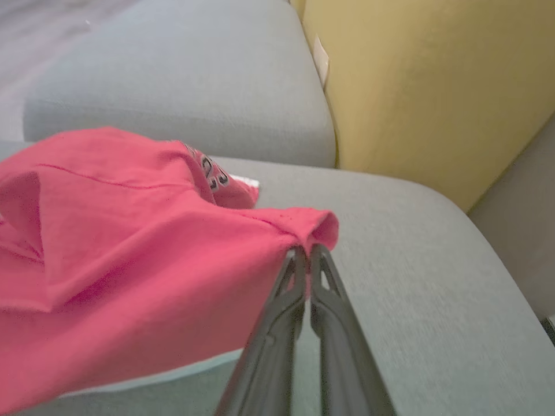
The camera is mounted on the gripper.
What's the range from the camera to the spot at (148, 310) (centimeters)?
11.4

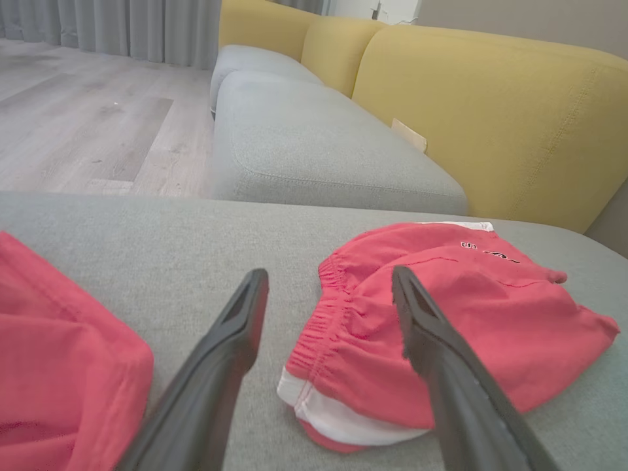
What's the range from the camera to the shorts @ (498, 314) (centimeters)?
23.9

